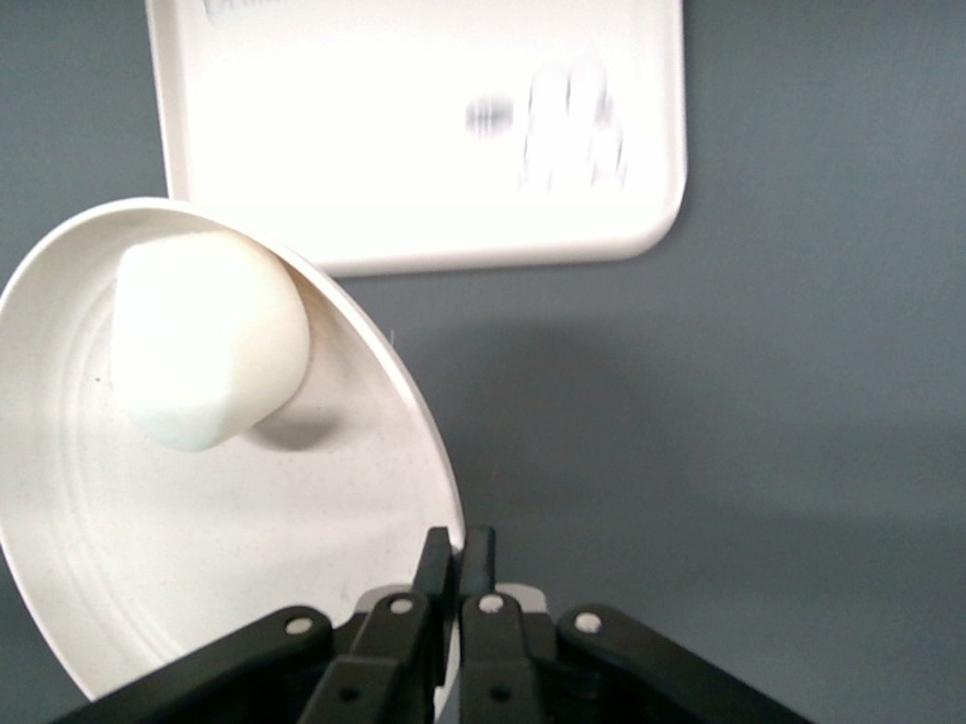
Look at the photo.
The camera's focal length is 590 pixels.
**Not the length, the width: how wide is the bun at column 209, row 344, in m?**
Maybe 0.061 m.

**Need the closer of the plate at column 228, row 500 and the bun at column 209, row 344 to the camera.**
Going with the bun.

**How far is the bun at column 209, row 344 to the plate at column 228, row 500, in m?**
Around 0.072 m.

